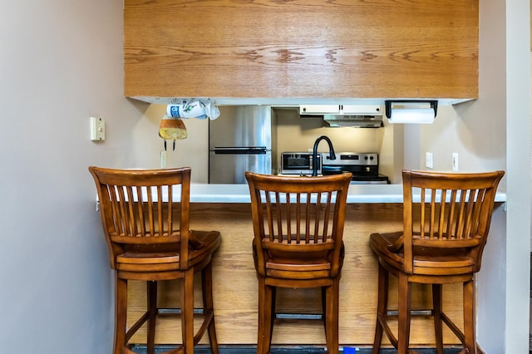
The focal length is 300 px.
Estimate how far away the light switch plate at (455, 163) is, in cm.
196.7
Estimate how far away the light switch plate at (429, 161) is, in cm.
244.7
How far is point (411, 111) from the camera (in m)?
1.78
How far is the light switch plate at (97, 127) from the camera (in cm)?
150.4
